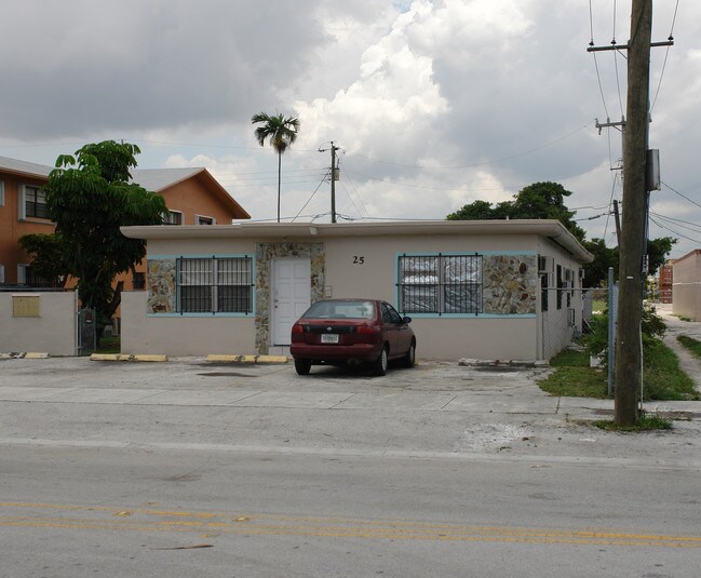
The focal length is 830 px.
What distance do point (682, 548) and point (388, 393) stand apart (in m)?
8.37

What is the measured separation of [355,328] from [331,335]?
1.66ft

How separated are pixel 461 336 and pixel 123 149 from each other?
12449mm

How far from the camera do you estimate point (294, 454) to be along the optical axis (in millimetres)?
9594

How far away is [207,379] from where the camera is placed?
1595 cm

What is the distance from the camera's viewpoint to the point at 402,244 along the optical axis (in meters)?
19.7

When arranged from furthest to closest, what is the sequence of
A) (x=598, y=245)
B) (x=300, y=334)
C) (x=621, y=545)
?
1. (x=598, y=245)
2. (x=300, y=334)
3. (x=621, y=545)

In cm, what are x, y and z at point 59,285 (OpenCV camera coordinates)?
(-1149, -13, 3266)

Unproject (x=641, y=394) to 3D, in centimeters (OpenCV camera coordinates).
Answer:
(399, 145, 1135)

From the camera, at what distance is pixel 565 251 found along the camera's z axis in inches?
994

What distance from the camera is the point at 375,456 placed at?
31.1 ft

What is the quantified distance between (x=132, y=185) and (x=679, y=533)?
71.0 ft

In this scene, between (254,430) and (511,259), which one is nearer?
(254,430)

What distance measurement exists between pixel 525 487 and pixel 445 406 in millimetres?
4724

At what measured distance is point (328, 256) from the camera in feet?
66.2

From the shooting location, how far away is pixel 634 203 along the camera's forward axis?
1025cm

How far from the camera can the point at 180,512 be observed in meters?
6.75

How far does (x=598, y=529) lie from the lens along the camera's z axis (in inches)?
246

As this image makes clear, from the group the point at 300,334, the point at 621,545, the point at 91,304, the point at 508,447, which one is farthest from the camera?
the point at 91,304

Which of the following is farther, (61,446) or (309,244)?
(309,244)

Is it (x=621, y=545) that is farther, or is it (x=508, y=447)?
(x=508, y=447)

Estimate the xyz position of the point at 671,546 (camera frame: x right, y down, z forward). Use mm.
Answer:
(2254, 1806, 5805)

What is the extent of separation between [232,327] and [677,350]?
1256 cm
